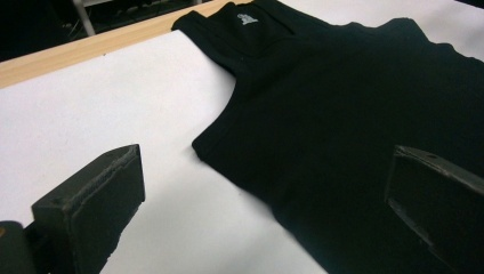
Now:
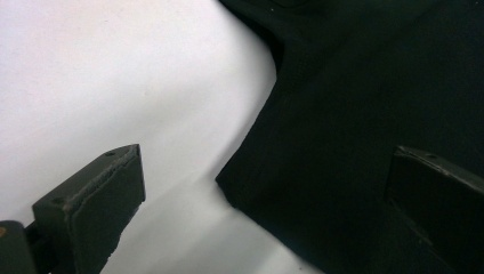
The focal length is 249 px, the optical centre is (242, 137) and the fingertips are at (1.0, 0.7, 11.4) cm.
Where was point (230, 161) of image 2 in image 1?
[200, 135]
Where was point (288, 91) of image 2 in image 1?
[241, 100]
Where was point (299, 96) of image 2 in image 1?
[250, 103]
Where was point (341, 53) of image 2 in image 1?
[287, 78]
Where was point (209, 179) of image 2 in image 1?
[185, 142]
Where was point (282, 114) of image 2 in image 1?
[236, 112]
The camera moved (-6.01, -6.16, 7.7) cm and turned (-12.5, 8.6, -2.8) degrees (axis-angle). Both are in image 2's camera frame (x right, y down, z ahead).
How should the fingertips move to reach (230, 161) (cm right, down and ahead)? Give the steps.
In image 1: (200, 135)
Lens distortion: small
With the camera's turn undone = (200, 135) rotated by (12.5, -8.6, 2.8) degrees = (160, 75)
Shift in y = 75 − 161 = -86 px
Pixels from centre = 75 − 137 = -62 px
Depth = (focal length × move down − pixels from centre × move ahead) / shift = (249 × (-6.16) − (-62) × 7.7) / (-86) = (-1533.84 − (-477.4)) / (-86) = -1056.44 / (-86) = 12.3 cm
Right of the camera = (x − centre x) × depth / focal length = (230 − 242) × 12.3 / 249 = -0.6 cm
Down from the camera = (y − centre y) × depth / focal length = (161 − 137) × 12.3 / 249 = 1.2 cm
From the fingertips = (right, down, depth) − fingertips = (-0.6, 1.2, 12.3) − (1.0, 0.7, 11.4) = (-1.6, 0.5, 0.9) cm
Would closing now pinch that exact spot? maybe
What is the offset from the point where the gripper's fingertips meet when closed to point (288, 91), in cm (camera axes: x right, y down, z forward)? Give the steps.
In image 1: (241, 100)
Lens distortion: small
With the camera's turn undone = (241, 100) rotated by (12.5, -8.6, 2.8) degrees = (205, 40)
Shift in x = 205 − 288 = -83 px
Pixels from centre = 205 − 242 = -37 px
Depth = (focal length × move right − pixels from centre × move ahead) / shift = (249 × (-6.01) − (-37) × 7.7) / (-83) = (-1496.49 − (-284.9)) / (-83) = -1211.59 / (-83) = 14.6 cm
Right of the camera = (x − centre x) × depth / focal length = (288 − 242) × 14.6 / 249 = 2.7 cm
Down from the camera = (y − centre y) × depth / focal length = (91 − 137) × 14.6 / 249 = -2.7 cm
From the fingertips = (right, down, depth) − fingertips = (2.7, -2.7, 14.6) − (1.0, 0.7, 11.4) = (1.7, -3.4, 3.2) cm
Would closing now pinch that exact spot? no
